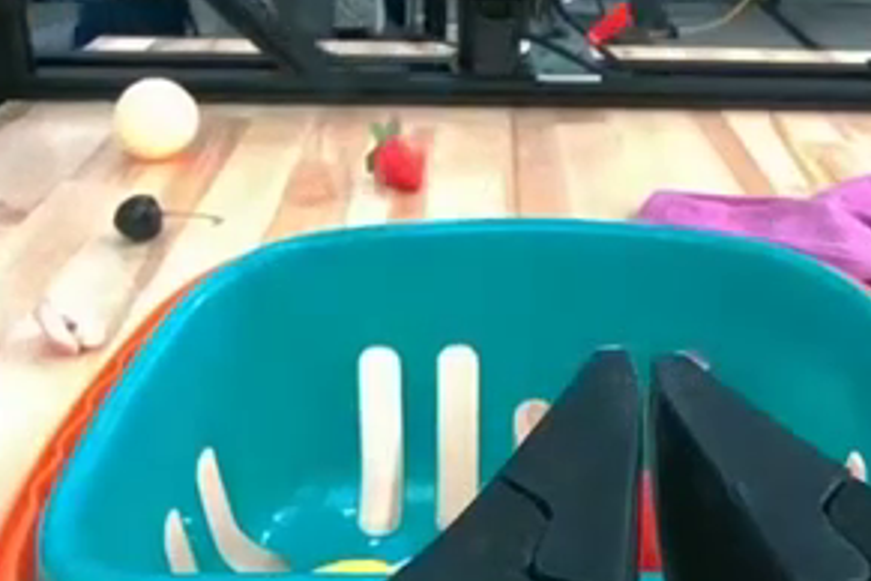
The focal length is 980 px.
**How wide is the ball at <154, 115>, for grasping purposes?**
5.2cm

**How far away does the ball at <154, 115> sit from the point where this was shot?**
61.7cm

